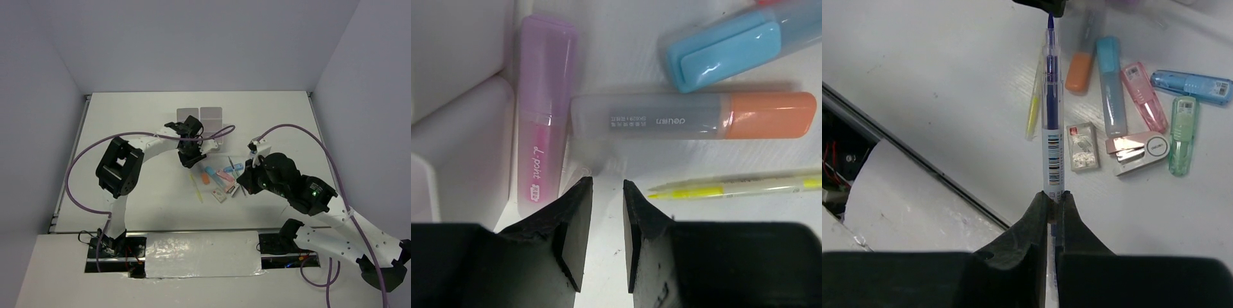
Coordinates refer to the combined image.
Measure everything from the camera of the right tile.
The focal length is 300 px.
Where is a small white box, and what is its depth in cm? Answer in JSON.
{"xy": [1082, 148], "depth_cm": 34.3}
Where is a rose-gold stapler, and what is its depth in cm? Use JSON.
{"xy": [1136, 148], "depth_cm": 31.9}
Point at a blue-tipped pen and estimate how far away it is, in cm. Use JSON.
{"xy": [1054, 126], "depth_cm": 13.1}
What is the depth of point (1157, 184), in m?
0.33
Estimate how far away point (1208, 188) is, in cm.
31.8
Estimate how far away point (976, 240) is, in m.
0.38
